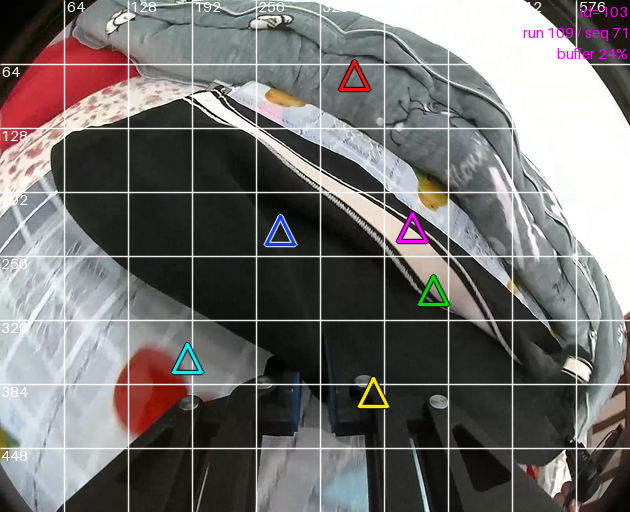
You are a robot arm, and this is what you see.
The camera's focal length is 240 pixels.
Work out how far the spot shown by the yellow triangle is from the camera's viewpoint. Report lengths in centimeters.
6.9 centimeters
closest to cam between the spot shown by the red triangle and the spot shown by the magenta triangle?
the spot shown by the magenta triangle
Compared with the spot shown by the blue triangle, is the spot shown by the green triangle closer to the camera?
no
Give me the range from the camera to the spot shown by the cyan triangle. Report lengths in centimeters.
10.9 centimeters
